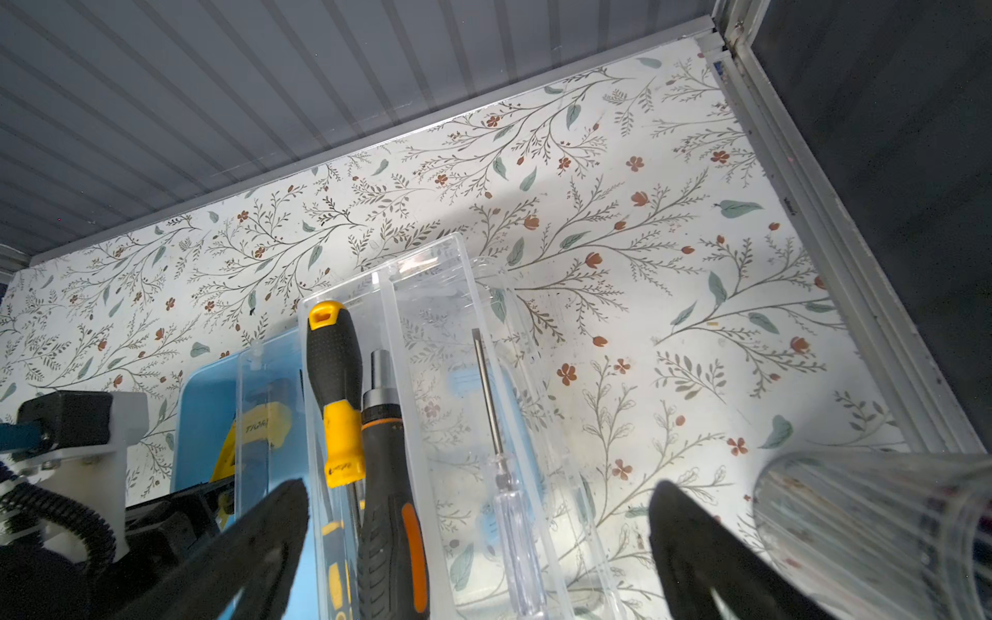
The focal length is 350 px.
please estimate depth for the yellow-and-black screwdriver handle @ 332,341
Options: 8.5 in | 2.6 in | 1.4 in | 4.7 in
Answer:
8.5 in
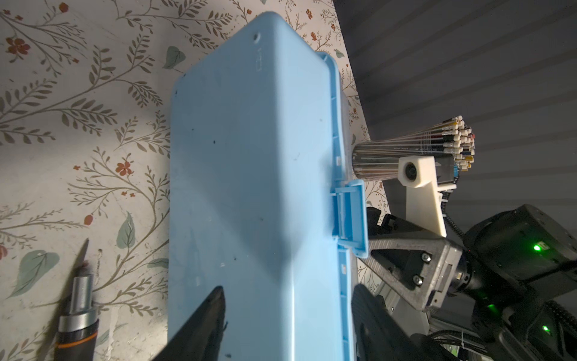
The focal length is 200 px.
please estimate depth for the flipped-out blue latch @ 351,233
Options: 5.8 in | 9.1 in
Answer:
5.8 in
